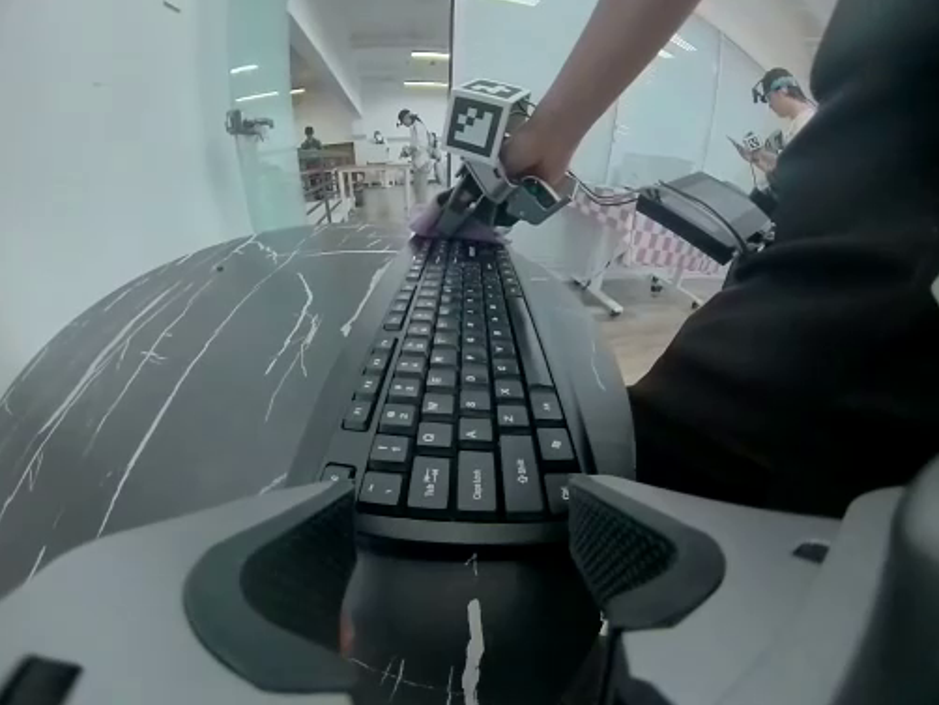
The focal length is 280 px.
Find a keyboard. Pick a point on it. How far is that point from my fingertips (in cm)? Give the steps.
Where the fingertips would meet: at (490, 477), depth ~ 11.0 cm
Keyboard: at (457, 419), depth ~ 13.9 cm
Forward = object depth - fingertip depth = 13.9 - 11.0 = 2.9 cm
Right of the fingertips ~ -1.5 cm
Down from the fingertips ~ -1.7 cm
Distance = sqrt(forward**2 + right**2 + down**2) = sqrt(2.9**2 + (-1.5)**2 + (-1.7)**2) = 3.7 cm
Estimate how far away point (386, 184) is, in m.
3.540
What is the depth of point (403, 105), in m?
2.962
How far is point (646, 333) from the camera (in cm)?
154.6
